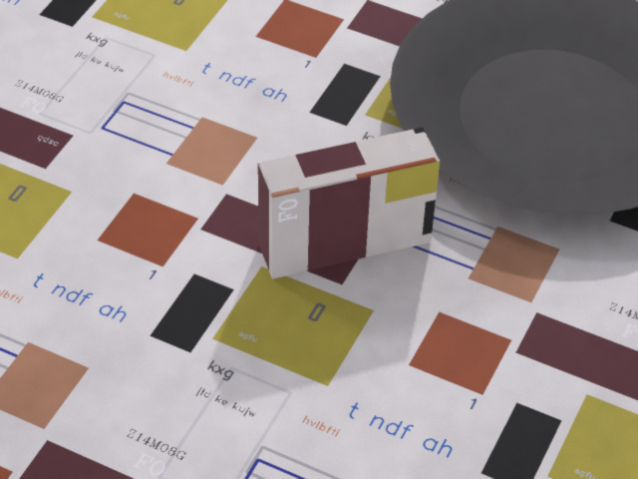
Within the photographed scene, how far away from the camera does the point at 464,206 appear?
906 mm

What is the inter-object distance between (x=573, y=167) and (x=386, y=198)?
0.425ft

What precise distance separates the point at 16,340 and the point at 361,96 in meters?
0.251

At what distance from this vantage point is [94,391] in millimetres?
819

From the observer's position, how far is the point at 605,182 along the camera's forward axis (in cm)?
91.0

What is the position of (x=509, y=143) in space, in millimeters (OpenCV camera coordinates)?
(106, -54, 932)

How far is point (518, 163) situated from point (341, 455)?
21.5 cm

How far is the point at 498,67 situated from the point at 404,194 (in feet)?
0.514

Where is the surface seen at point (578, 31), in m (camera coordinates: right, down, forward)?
(0.153, -0.122, 0.986)

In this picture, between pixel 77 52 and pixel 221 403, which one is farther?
pixel 77 52

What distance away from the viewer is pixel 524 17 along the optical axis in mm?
989

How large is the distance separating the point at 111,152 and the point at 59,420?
181 millimetres

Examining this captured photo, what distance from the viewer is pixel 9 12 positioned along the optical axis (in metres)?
1.001

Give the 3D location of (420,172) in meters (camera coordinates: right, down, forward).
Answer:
(0.051, -0.034, 0.842)

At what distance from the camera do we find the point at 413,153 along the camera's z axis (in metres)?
0.843

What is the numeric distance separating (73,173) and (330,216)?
159 mm

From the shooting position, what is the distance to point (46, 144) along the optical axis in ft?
3.050

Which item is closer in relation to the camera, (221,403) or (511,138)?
(221,403)

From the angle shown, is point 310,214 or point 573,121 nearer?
point 310,214

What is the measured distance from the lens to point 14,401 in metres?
0.814

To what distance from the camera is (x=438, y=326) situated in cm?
85.1
